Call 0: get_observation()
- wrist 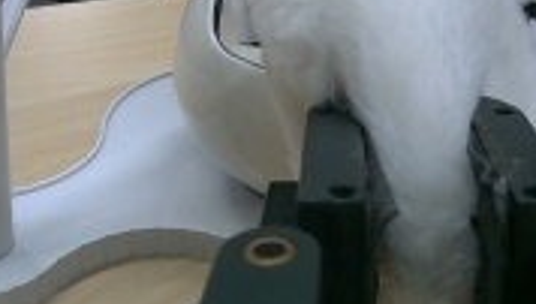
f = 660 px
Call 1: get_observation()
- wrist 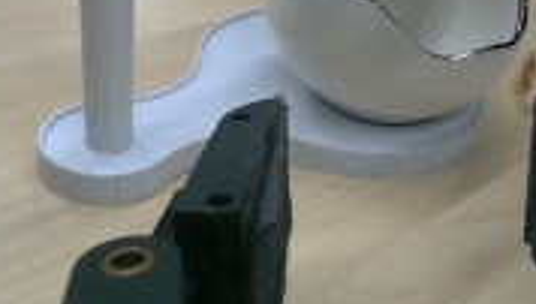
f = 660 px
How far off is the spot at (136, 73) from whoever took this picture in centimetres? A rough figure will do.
37 cm
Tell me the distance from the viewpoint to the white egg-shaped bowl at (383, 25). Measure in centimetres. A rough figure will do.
27 cm
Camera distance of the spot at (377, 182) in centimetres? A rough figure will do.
32 cm
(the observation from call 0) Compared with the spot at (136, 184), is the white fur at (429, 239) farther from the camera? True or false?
False
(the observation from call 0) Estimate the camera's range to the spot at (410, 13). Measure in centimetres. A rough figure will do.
9 cm
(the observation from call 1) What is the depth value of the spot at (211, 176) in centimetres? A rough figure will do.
8 cm
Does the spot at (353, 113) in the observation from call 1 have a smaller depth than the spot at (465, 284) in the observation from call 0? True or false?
False
